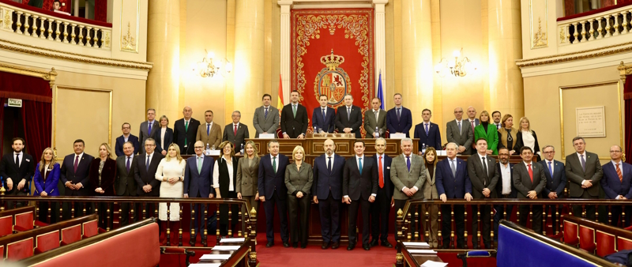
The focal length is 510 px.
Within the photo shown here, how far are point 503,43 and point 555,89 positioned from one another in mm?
1289

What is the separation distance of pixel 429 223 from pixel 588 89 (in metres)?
5.04

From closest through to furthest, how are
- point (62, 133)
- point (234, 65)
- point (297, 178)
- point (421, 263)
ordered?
point (421, 263) < point (297, 178) < point (62, 133) < point (234, 65)

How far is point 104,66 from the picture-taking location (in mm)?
9477

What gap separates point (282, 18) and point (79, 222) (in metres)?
7.85

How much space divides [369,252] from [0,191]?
4.46 meters

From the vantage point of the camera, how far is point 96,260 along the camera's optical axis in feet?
11.0

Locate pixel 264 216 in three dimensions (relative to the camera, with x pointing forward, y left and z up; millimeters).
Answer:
(6738, 687, -1096)

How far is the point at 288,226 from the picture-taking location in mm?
6449

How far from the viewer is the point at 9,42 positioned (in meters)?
8.15

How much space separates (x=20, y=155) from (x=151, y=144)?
190cm

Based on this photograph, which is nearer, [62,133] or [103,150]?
[103,150]

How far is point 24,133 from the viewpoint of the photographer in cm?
836

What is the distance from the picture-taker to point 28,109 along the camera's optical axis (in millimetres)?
8406

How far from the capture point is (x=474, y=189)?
5887mm

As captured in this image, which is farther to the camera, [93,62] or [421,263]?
[93,62]

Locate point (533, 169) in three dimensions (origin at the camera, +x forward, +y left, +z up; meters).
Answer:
(5.94, -2.55, -0.42)

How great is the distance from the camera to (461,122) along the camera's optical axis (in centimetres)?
748

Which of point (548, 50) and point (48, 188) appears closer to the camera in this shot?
point (48, 188)

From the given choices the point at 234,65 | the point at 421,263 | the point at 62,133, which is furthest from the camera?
the point at 234,65

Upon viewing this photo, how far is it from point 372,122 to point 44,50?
5725mm

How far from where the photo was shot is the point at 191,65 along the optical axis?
421 inches

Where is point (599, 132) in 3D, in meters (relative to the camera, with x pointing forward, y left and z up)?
(8.57, -4.78, 0.02)
